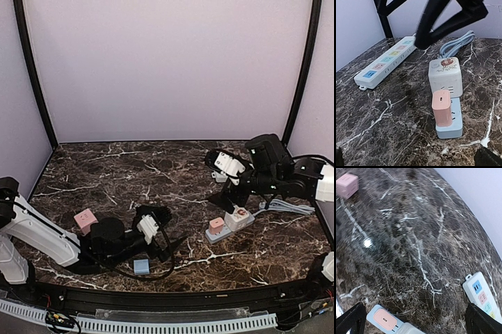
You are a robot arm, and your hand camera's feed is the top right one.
left or right from the fingertips to the blue-grey power strip @ [451, 128]: Right.
lateral gap from the fingertips to the pink plug @ [442, 107]: 1.8 inches right.
camera depth of the blue-grey power strip @ [451, 128]: 9.1 inches.
the pink plug @ [442, 107] forward separation from the fingertips along the approach axis: 4.7 inches.
